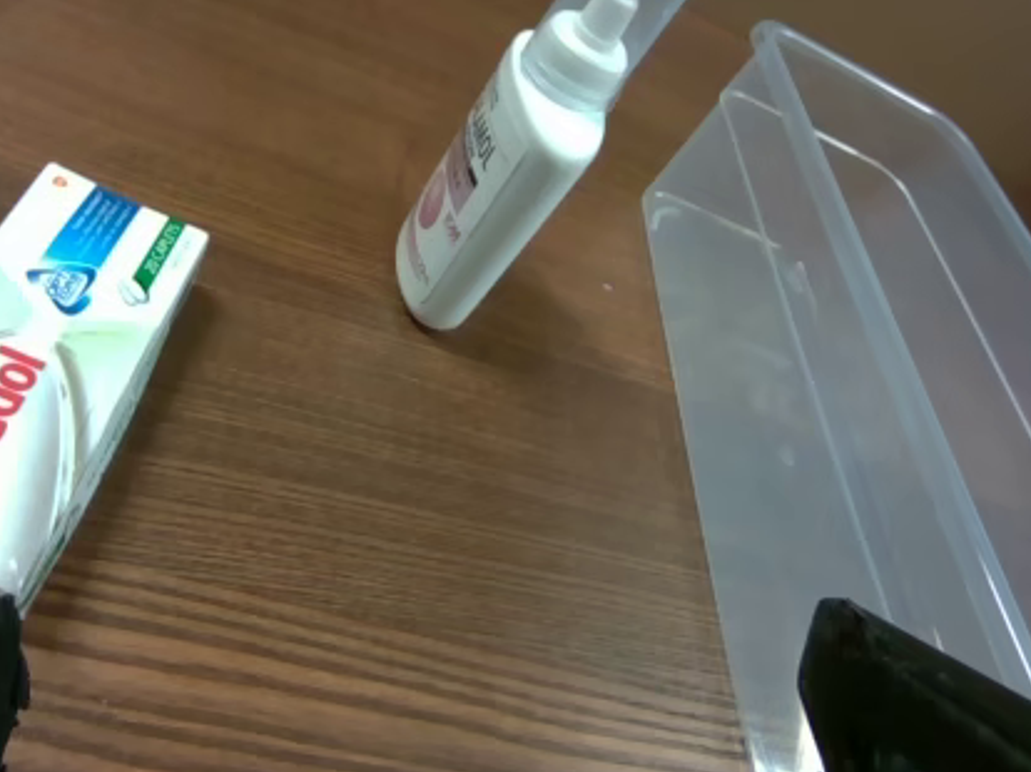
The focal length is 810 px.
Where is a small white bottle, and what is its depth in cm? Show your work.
Pixel: (524, 150)
Endpoints: (483, 95), (592, 160)
Size in the image = √((592 − 483)² + (160 − 95)²) = 127 px
Physical size ≈ 3.9 cm
Distance from the camera = focal length × physical size ÷ size in the image = 810 × 3.9 ÷ 127 = 24.9 cm
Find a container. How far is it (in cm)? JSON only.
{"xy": [905, 399], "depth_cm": 23.1}
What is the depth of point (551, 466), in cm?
29.0
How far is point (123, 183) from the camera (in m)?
0.28
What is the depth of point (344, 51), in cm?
38.1
